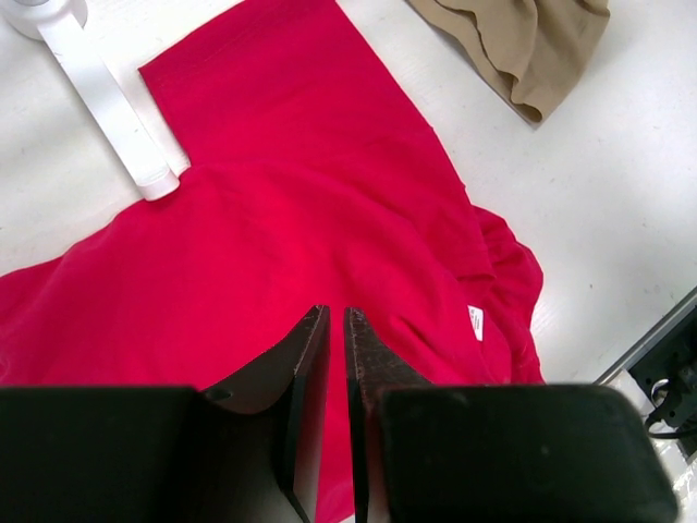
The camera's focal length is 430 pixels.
**Question:** camera to the spot at (208, 412) longer than camera to the spot at (139, 313)?
**Answer:** no

**Question:** Depth to the spot at (243, 250), please. I need it in centimeters.
**Answer:** 35.1 centimeters

**Question:** Tell me the distance between the camera and the spot at (504, 255). I need it in centimeters.
**Answer:** 37.2 centimeters

**Question:** Which has the larger distance to the camera, the spot at (628, 51) or the spot at (70, 259)?
**Answer:** the spot at (628, 51)

**Question:** How much distance separates the camera from the spot at (661, 240), in centimeters?
**Answer:** 42.9 centimeters

**Question:** The spot at (70, 259) to the spot at (243, 250), how far, in centimeters?
**Answer:** 12.7 centimeters

